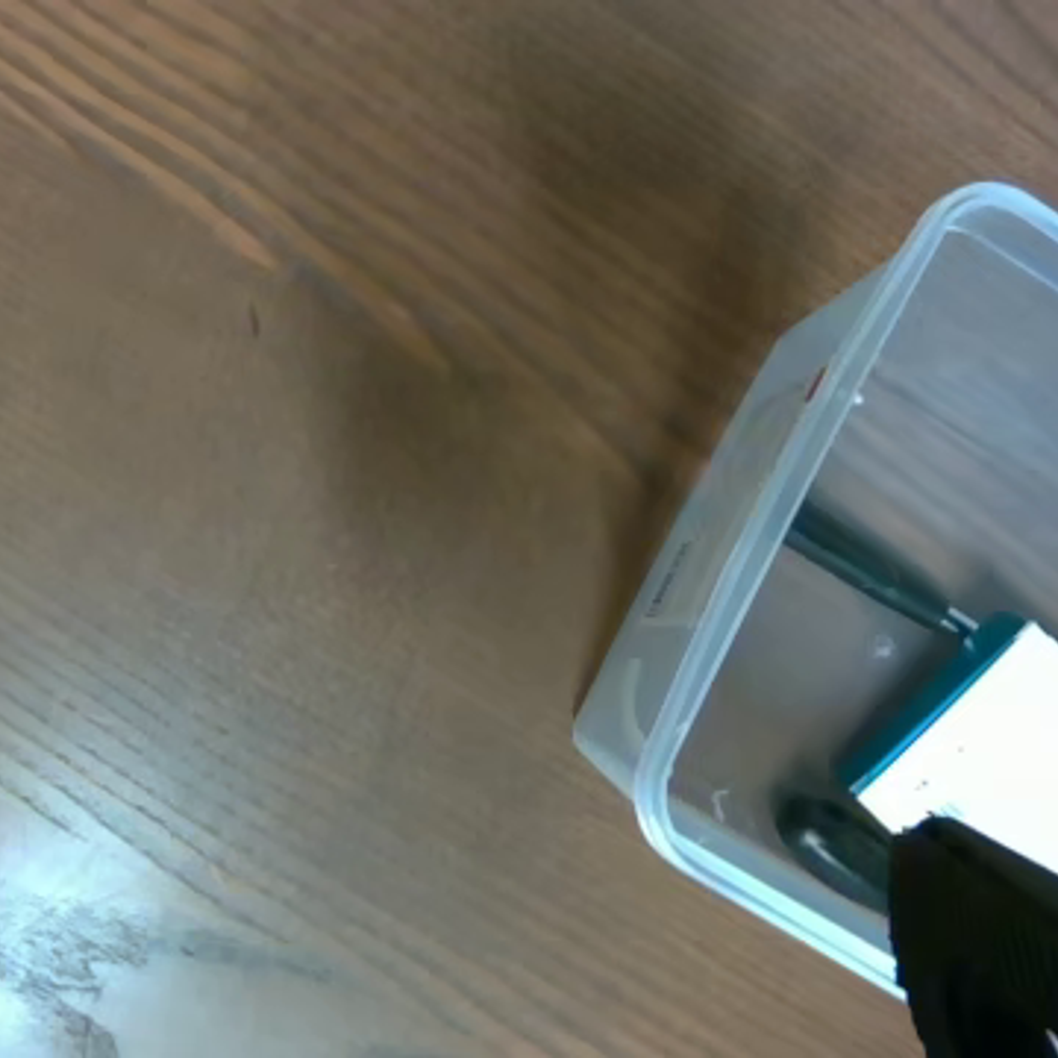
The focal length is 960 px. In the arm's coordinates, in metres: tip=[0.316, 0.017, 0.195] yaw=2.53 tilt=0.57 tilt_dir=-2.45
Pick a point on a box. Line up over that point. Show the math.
Box: at (1012, 409)
Going straight down, the gripper lands at: (322, 697)
Error right in the picture ≈ 0.245 m
Error up in the picture ≈ 0.102 m
Picture right, in the arm's axes = (cos(yaw), sin(yaw)) = (cos(2.53), sin(2.53)) = (-0.819, 0.574)
Picture up, in the arm's axes = (-sin(yaw), cos(yaw)) = (-0.574, -0.819)
Move = error right × picture right + error up × picture up = 0.245 × (-0.819, 0.574) + 0.102 × (-0.574, -0.819) = (-0.259, 0.057) m
Goal = tip + move = (0.316, 0.017) + (-0.259, 0.057) = (0.057, 0.074) m
Length of the move = √((-0.259)² + 0.057²) = 0.265 m
Already lined up (within 0.02 m)? 0.265 ≥ 0.02, so no
